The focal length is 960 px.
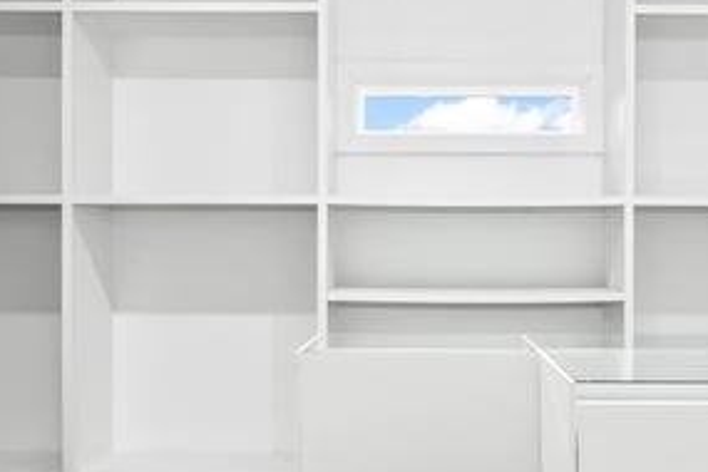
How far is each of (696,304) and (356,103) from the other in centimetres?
172

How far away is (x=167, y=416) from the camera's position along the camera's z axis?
4256mm

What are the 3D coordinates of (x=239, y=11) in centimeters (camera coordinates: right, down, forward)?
(-43, -87, 383)

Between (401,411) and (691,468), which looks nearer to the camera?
(691,468)

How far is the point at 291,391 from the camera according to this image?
4.22 m

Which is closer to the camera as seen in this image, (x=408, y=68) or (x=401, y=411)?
(x=401, y=411)

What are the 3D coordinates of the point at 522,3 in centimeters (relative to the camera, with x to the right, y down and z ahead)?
(74, -101, 415)

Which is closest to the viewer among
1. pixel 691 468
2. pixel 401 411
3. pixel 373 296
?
pixel 691 468

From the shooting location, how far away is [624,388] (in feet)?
5.77

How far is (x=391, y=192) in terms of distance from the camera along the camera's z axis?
4.18 meters

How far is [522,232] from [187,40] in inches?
65.1

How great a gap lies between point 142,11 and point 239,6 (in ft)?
1.19

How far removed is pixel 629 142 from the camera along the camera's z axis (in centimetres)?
364

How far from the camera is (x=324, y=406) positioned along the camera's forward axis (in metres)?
2.27

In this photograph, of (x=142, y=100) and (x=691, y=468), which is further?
(x=142, y=100)

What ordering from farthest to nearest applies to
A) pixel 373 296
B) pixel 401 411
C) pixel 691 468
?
pixel 373 296, pixel 401 411, pixel 691 468

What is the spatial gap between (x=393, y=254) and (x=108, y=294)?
1.22 metres

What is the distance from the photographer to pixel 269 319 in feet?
13.9

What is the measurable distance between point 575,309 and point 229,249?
1.52 m

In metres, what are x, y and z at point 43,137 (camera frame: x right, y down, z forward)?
(-1.31, -0.41, 4.29)

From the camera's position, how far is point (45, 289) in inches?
169

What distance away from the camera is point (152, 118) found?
427 cm

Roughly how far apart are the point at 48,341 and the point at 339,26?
6.05ft
